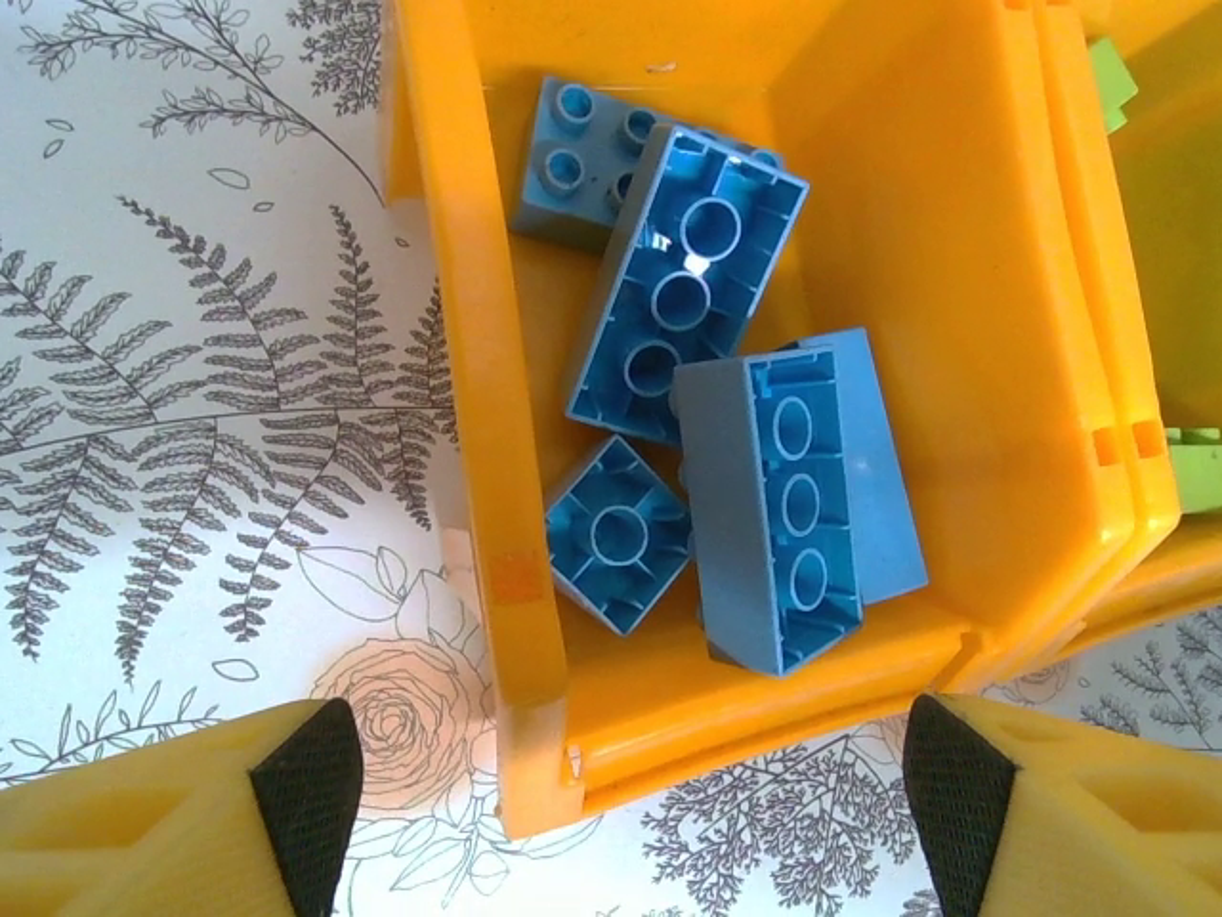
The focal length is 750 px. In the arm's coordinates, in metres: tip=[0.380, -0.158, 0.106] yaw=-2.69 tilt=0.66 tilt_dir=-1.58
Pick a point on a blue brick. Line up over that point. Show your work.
Blue brick: at (617, 524)
Going straight down, the gripper lands at: (593, 707)
Gap right in the picture ~ 0.020 m
Gap up in the picture ~ 0.030 m
Picture right, in the arm's axes = (cos(yaw), sin(yaw)) = (cos(-2.69), sin(-2.69)) = (-0.900, -0.436)
Picture up, in the arm's axes = (-sin(yaw), cos(yaw)) = (0.436, -0.900)
Move = gap right * picture right + gap up * picture up = 0.020 * (-0.900, -0.436) + 0.030 * (0.436, -0.900) = (-0.005, -0.036) m
Target = tip + move = (0.380, -0.158) + (-0.005, -0.036) = (0.375, -0.194) m
Length of the move = sqrt((-0.005)**2 + (-0.036)**2) = 0.036 m
Already lined up (within 0.02 m)? 0.036 >= 0.02, so no
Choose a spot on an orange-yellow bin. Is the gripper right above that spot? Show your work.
Orange-yellow bin: at (940, 237)
Going straight down, the gripper lands at: (593, 707)
Gap right in the picture ~ 0.083 m
Gap up in the picture ~ 0.090 m
Picture right, in the arm's axes = (cos(yaw), sin(yaw)) = (cos(-2.69), sin(-2.69)) = (-0.900, -0.436)
Picture up, in the arm's axes = (-sin(yaw), cos(yaw)) = (0.436, -0.900)
Move = gap right * picture right + gap up * picture up = 0.083 * (-0.900, -0.436) + 0.090 * (0.436, -0.900) = (-0.035, -0.117) m
Target = tip + move = (0.380, -0.158) + (-0.035, -0.117) = (0.345, -0.275) m
Length of the move = sqrt((-0.035)**2 + (-0.117)**2) = 0.122 m
Lined up (within 0.02 m)? 0.122 >= 0.02, so no
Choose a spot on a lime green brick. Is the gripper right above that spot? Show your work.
Lime green brick: at (1114, 77)
Going straight down, the gripper lands at: (593, 707)
Gap right in the picture ~ 0.166 m
Gap up in the picture ~ 0.157 m
Picture right, in the arm's axes = (cos(yaw), sin(yaw)) = (cos(-2.69), sin(-2.69)) = (-0.900, -0.436)
Picture up, in the arm's axes = (-sin(yaw), cos(yaw)) = (0.436, -0.900)
Move = gap right * picture right + gap up * picture up = 0.166 * (-0.900, -0.436) + 0.157 * (0.436, -0.900) = (-0.081, -0.214) m
Target = tip + move = (0.380, -0.158) + (-0.081, -0.214) = (0.299, -0.372) m
Length of the move = sqrt((-0.081)**2 + (-0.214)**2) = 0.229 m
Lined up (within 0.02 m)? 0.229 >= 0.02, so no
